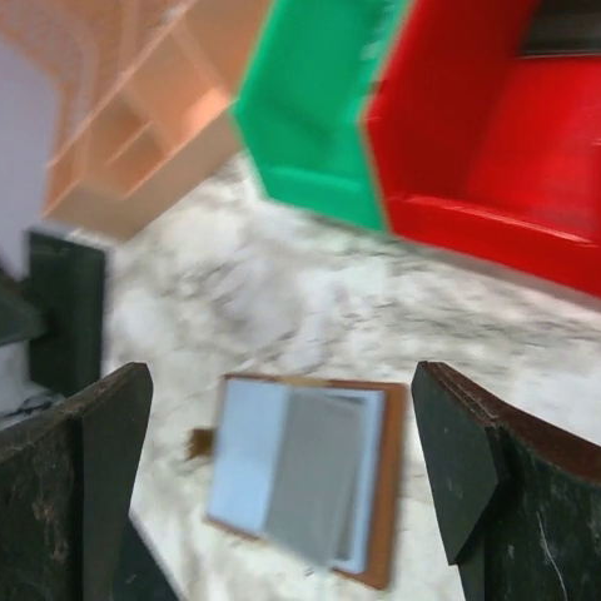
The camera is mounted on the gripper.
[request] In the picture, is moving to the orange slotted desk organiser near (165, 49) from the centre a move away from or towards the right edge?
A) away from B) towards
[reply] A
[request] Moving the orange slotted desk organiser near (165, 49) which way, left or right, would make it less off-centre in the picture?
A) right B) left
[reply] A
